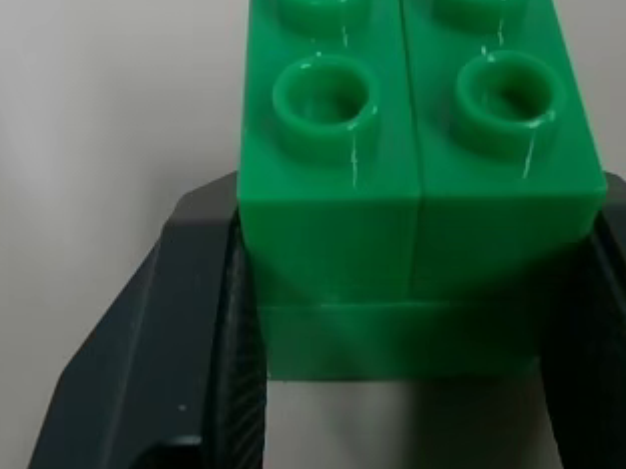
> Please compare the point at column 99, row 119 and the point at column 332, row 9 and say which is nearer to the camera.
the point at column 332, row 9
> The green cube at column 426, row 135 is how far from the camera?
7.4cm
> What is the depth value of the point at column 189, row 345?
6.6cm
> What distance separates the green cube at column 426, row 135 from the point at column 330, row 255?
1.5cm
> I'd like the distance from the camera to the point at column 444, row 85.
7.7cm
